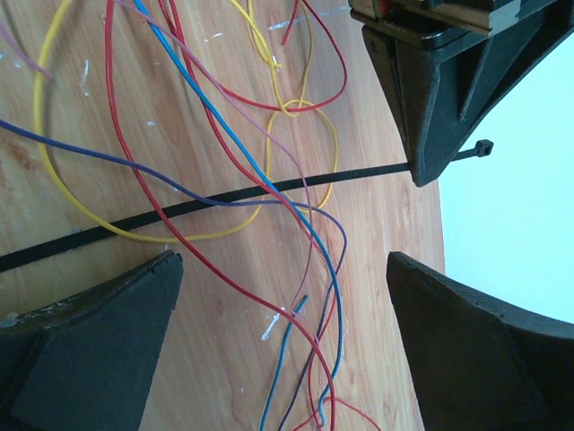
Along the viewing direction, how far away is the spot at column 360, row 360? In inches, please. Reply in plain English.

12.4 inches, roughly.

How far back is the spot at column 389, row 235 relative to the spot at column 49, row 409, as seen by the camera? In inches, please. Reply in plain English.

Around 11.6 inches deeper.

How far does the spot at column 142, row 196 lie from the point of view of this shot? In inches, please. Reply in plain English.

The depth is 5.6 inches.

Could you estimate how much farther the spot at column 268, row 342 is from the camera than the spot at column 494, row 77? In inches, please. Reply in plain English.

Looks like 2.6 inches.

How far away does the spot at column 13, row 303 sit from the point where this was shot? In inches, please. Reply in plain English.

About 4.2 inches from the camera.

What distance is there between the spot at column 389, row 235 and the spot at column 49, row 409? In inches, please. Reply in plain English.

Around 13.2 inches, point to point.

